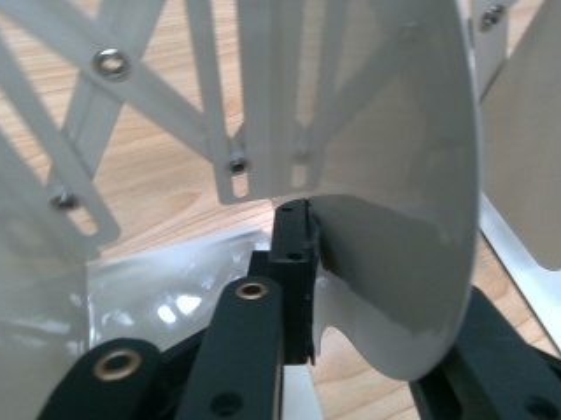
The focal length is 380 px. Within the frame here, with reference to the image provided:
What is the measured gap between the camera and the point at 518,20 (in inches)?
12.54

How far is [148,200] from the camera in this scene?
0.20m

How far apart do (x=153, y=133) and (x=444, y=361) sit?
20.9 centimetres

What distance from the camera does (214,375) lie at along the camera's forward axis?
52 mm

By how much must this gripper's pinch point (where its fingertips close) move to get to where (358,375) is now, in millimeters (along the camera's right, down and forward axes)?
(19, 61, 44)

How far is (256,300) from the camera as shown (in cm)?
6.7

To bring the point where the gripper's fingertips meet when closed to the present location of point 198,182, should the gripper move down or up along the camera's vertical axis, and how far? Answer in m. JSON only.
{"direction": "up", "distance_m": 0.022}

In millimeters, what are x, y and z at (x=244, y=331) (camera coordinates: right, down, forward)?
(-6, 19, 60)

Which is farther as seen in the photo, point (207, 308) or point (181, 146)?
point (181, 146)

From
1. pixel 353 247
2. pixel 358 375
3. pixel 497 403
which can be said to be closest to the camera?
pixel 497 403

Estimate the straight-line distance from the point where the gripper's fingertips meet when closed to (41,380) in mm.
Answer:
97

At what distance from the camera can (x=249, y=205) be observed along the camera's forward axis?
0.663ft

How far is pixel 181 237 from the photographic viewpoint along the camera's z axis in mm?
190

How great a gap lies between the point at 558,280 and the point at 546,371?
167mm

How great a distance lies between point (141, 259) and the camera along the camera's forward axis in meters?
0.18

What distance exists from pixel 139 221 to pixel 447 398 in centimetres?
16.8

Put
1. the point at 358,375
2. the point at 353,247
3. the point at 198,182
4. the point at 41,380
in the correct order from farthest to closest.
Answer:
the point at 198,182, the point at 358,375, the point at 41,380, the point at 353,247

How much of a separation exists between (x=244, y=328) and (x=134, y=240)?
14.4 centimetres

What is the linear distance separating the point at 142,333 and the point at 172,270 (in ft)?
0.10

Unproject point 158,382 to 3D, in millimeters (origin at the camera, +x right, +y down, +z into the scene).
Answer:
(-18, 26, 57)

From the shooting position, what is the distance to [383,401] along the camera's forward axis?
152 mm

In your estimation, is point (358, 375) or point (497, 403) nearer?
point (497, 403)

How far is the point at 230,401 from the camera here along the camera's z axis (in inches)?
1.95

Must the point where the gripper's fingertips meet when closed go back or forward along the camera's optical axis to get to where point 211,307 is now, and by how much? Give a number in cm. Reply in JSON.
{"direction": "forward", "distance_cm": 5.9}

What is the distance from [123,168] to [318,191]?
152 mm

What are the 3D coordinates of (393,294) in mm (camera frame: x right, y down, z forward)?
(22, 16, 72)

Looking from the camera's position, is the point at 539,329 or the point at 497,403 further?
the point at 539,329
